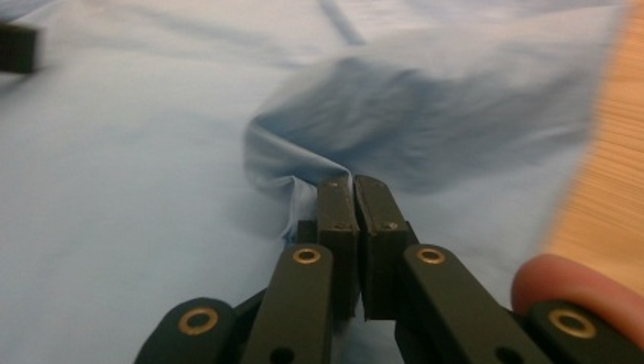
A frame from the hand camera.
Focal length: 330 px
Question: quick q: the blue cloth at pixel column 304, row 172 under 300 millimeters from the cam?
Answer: Yes

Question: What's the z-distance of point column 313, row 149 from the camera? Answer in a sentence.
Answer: From the viewpoint of this photo, point column 313, row 149 is 127 millimeters away.

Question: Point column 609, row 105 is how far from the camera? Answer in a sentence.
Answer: The depth of point column 609, row 105 is 164 millimeters.

